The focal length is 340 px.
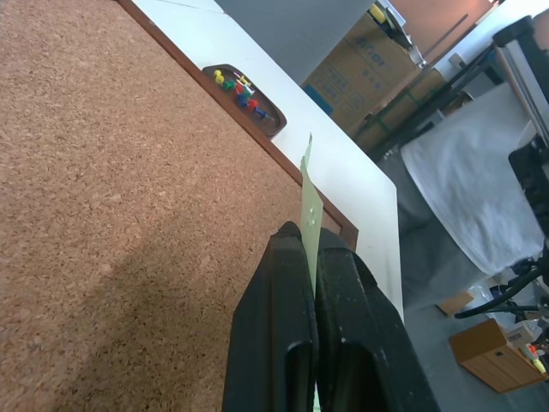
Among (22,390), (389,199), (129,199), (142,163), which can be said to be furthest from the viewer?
(389,199)

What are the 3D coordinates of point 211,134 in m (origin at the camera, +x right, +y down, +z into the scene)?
(-0.045, -0.053, 0.240)

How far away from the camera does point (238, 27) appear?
1.841ft

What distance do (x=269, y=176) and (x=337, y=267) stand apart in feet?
0.64

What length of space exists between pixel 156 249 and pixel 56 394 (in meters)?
0.06

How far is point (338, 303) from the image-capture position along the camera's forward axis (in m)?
0.06

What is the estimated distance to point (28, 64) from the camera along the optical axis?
0.16 meters

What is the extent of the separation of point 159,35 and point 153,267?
0.22 metres

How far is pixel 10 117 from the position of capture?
0.14m

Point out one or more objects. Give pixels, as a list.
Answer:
- green note [310, 193]

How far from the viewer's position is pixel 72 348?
10.4 cm

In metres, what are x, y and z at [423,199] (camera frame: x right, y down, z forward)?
(0.348, -0.023, 0.794)

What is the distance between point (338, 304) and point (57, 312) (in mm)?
94

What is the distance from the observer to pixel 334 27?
35.36 inches

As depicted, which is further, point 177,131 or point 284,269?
point 177,131

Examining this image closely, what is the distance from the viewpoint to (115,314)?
0.12m

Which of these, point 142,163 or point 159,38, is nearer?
point 142,163

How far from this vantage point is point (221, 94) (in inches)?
11.45
